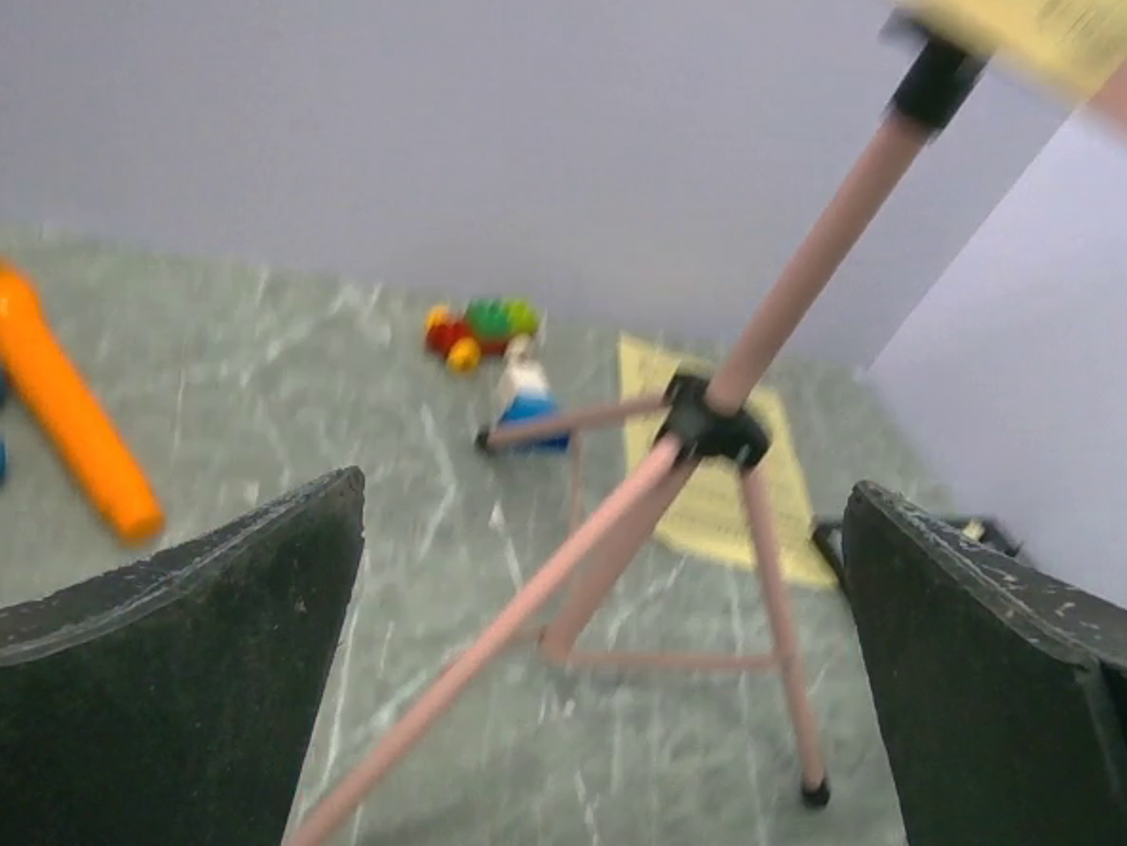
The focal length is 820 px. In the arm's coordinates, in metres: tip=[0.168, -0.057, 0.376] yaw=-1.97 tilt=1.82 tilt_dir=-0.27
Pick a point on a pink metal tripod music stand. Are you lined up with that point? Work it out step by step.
Pink metal tripod music stand: pixel (707, 428)
Going straight down, the gripper lands: below the image
Offset right in the image: about 0.098 m
Offset up in the image: about 0.203 m
Image right, in the arm's axes = (cos(yaw), sin(yaw)) = (cos(-1.97), sin(-1.97)) = (-0.389, -0.921)
Image up, in the arm's axes = (-sin(yaw), cos(yaw)) = (0.921, -0.389)
Move = offset right * image right + offset up * image up = 0.098 * (-0.389, -0.921) + 0.203 * (0.921, -0.389) = (0.149, -0.169) m
Target = tip + move = (0.168, -0.057) + (0.149, -0.169) = (0.317, -0.226) m
Distance to move = sqrt(0.149^2 + (-0.169)^2) = 0.225 m
Lined up (within 0.02 m)? 0.225 >= 0.02, so no
